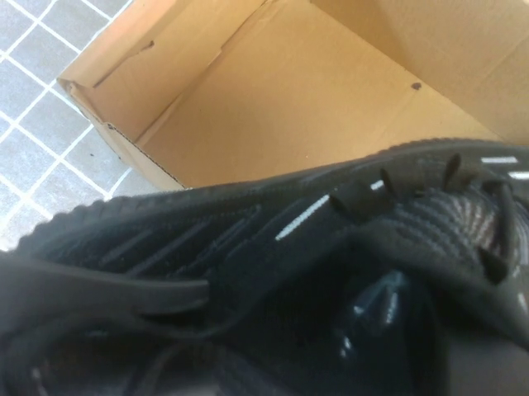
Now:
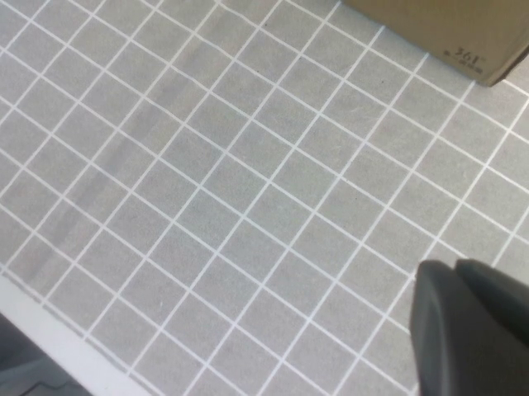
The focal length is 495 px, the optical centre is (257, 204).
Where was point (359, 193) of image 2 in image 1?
out of view
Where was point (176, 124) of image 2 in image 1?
out of view
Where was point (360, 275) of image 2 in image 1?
out of view
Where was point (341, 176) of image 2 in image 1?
out of view
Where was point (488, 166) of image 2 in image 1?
out of view
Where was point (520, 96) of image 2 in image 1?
out of view
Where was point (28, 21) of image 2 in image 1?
out of view
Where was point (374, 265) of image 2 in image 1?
out of view
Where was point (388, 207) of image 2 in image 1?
out of view
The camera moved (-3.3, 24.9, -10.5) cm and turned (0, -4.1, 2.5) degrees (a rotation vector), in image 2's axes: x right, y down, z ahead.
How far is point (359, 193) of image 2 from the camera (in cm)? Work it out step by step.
Match in image 1: out of view, so can't triangulate
Depth ≈ 43.2 cm
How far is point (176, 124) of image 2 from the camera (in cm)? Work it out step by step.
Match in image 1: out of view, so can't triangulate
Depth ≈ 45.6 cm
